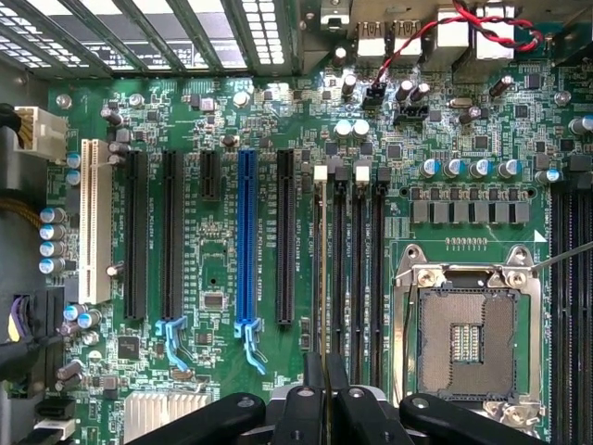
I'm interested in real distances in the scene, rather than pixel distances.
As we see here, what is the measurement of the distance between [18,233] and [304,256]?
0.152 meters

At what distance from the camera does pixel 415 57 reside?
0.184 m

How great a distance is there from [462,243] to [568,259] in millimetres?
54

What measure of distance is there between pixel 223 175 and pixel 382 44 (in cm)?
10.6

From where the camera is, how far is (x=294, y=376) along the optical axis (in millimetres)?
197

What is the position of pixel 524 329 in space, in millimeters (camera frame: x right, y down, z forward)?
(121, 54, 190)

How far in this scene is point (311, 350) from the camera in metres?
0.196

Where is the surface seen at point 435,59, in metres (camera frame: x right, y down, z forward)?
(0.070, -0.084, 0.182)

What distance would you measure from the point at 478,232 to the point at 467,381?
7.9 cm

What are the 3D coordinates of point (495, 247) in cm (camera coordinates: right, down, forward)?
(10.6, 1.1, 19.2)

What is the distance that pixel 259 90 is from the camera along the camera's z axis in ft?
0.656

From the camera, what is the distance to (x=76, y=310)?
0.194m

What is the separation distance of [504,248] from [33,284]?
25.4 cm

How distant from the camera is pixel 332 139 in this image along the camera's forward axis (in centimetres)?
19.8

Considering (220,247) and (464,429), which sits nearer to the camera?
(464,429)

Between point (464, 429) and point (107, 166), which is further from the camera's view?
point (107, 166)

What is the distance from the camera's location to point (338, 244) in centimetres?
19.5

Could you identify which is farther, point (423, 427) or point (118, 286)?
point (118, 286)

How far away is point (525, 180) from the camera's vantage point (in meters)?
0.192

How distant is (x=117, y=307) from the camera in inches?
7.91

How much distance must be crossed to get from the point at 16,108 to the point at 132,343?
0.134m
